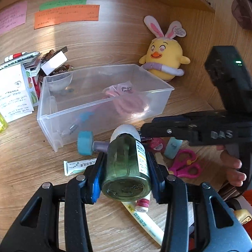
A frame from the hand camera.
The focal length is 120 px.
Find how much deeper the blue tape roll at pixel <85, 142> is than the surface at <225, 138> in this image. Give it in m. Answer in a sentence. Depth difference is 0.084 meters.
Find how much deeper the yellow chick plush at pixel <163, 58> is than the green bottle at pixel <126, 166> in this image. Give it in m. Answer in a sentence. Depth difference is 0.266 meters.
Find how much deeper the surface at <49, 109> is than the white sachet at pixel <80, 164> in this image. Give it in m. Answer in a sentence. Depth difference is 0.051 meters.
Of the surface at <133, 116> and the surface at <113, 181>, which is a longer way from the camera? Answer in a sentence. The surface at <133, 116> is the farther one.
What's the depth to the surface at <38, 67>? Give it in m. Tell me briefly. Looks like 0.220 meters.
